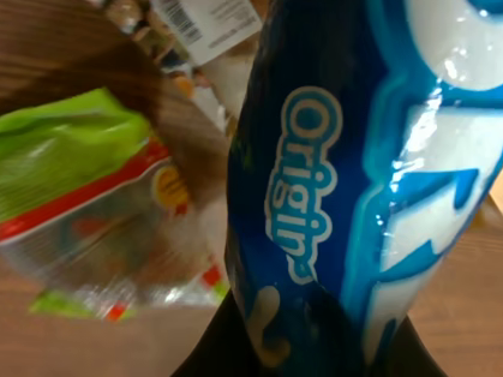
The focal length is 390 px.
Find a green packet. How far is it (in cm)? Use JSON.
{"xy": [64, 172], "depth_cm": 18.7}
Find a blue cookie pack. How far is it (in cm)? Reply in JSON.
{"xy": [420, 34], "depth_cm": 5.2}
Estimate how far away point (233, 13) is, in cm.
20.1
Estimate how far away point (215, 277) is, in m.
0.211
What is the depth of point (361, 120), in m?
0.055
